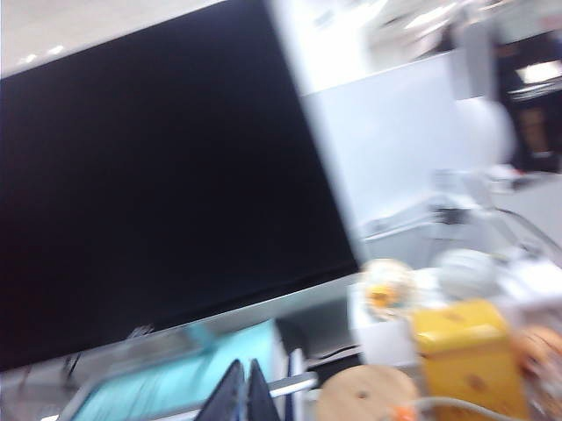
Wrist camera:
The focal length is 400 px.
Prompt: In a left-right flipped copy of this image, is the gripper to the right or left of the monitor at (x=167, y=184)?
Response: Left

Prompt: If this photo were rotated 180 degrees, would the monitor at (x=167, y=184) end up left of centre?
Response: No

